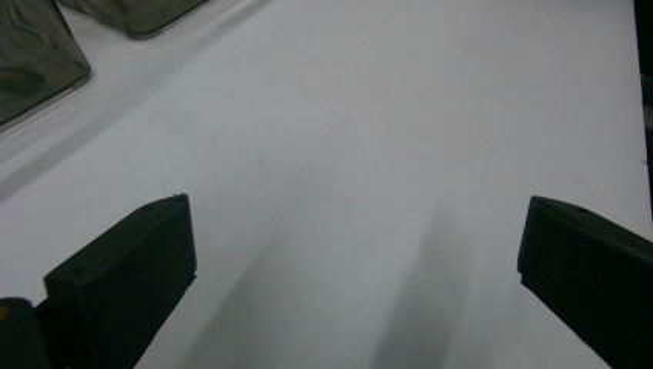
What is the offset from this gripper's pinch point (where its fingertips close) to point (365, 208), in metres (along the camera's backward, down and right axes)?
(-0.026, 0.002, 0.007)

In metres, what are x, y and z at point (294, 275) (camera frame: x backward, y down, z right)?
(-0.120, 0.033, -0.011)

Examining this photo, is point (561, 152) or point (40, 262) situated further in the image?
point (561, 152)

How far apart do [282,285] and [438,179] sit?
0.276ft

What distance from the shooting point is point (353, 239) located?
5.15 inches

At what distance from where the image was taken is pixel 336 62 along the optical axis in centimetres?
19.3

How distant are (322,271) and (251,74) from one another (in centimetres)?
11.4

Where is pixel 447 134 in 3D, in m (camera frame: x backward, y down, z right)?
(-0.169, -0.026, 0.061)

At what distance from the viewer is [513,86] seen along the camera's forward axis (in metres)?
0.198

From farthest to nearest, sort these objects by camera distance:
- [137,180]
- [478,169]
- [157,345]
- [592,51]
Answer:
[592,51] → [478,169] → [137,180] → [157,345]

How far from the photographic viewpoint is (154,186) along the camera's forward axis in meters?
0.134

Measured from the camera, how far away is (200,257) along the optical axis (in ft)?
0.393

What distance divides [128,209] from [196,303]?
0.155 feet

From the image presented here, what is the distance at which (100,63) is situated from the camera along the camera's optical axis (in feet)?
0.562

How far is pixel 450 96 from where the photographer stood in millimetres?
187

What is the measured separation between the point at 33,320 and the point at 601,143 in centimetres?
23.4

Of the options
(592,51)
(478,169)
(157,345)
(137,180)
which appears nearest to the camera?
(157,345)

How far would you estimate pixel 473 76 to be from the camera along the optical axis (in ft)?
0.655

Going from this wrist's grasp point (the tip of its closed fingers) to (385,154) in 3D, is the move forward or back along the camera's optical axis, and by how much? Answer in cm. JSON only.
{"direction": "forward", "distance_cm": 4.4}

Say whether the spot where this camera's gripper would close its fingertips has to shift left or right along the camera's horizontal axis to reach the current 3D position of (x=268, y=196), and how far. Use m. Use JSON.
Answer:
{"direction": "left", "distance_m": 0.033}

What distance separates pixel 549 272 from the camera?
0.074 m

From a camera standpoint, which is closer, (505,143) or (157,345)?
(157,345)

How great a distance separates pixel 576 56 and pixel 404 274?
0.694 ft

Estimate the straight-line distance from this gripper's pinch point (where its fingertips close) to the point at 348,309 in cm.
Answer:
3.6

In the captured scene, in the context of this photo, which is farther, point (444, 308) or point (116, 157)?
point (116, 157)

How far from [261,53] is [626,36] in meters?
0.269

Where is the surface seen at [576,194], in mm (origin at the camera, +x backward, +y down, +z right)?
(-156, 4, 118)
